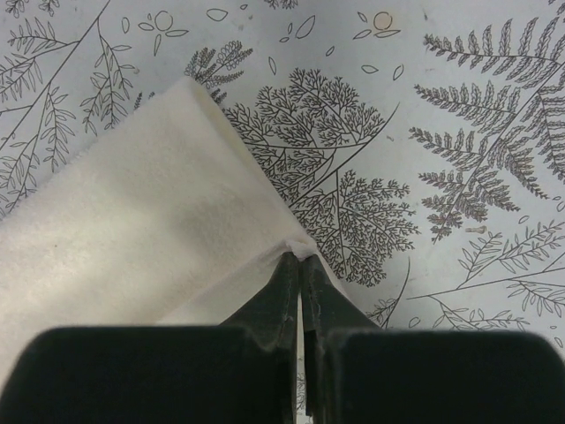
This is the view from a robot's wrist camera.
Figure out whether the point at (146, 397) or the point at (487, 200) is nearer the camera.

The point at (146, 397)

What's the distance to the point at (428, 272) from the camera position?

Approximately 18.2 cm

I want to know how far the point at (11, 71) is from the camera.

Approximately 18.7 cm

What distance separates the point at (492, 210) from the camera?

Approximately 17.0 cm

